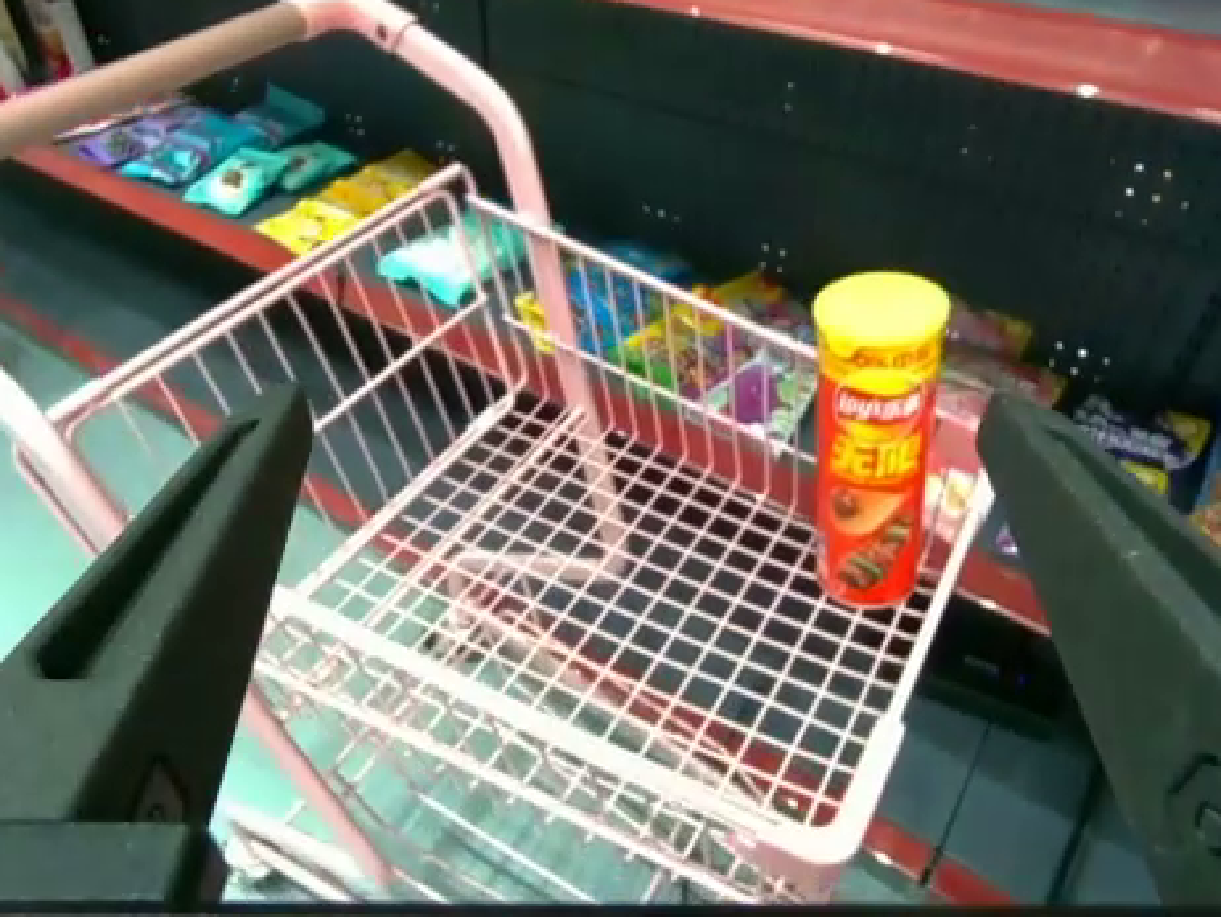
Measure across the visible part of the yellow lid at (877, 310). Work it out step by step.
Physical size ≈ 6.9 cm
Edges: (815, 317), (949, 302)
Size in the image = √((949 - 815)² + (317 - 302)²) = 135 px
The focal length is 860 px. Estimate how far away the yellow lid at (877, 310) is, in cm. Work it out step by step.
Distance from the camera = focal length · physical size / size in the image = 860 · 6.9 / 135 = 44.0 cm
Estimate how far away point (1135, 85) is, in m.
0.463
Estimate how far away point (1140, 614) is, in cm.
9.0
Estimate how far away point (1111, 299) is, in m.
0.815
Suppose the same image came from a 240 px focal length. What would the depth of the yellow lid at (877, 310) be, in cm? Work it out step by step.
Distance from the camera = focal length · physical size / size in the image = 240 · 6.9 / 135 = 12.3 cm
